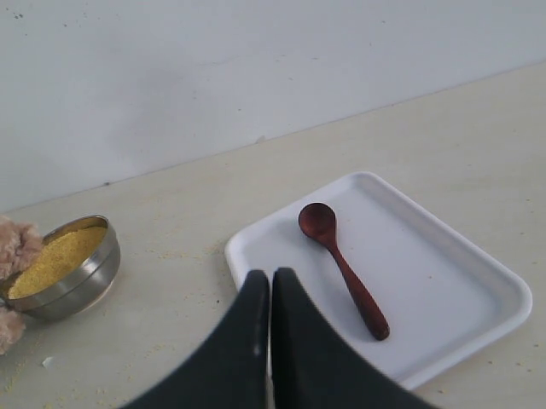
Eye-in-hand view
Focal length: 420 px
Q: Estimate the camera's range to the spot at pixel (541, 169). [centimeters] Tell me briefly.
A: Close to 41.7 centimetres.
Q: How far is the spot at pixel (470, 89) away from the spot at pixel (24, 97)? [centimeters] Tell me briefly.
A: Looks like 72.0 centimetres.
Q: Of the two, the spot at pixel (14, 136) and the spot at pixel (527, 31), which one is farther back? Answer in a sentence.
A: The spot at pixel (14, 136) is deeper.
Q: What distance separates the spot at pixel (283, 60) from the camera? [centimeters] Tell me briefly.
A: About 63.2 centimetres.
